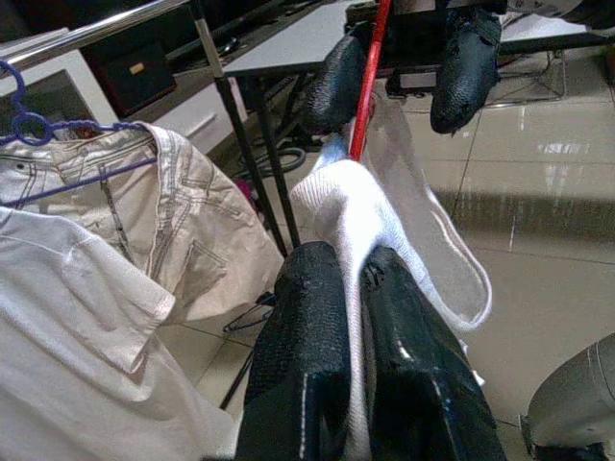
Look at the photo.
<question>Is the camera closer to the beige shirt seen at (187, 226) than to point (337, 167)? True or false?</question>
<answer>false</answer>
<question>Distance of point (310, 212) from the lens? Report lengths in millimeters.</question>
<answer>102 millimeters</answer>
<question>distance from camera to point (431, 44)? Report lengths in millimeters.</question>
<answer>181 millimeters</answer>
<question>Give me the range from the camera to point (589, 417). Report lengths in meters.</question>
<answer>0.432 meters</answer>
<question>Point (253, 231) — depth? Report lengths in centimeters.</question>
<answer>71.6 centimeters</answer>
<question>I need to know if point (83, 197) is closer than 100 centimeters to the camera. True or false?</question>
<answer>true</answer>
